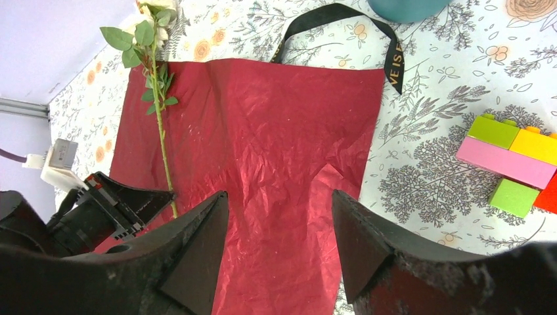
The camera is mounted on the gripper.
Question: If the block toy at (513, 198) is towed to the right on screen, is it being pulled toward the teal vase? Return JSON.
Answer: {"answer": "no"}

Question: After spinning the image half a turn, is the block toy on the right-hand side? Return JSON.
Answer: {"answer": "no"}

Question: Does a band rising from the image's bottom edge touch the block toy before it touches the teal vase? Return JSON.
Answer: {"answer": "yes"}

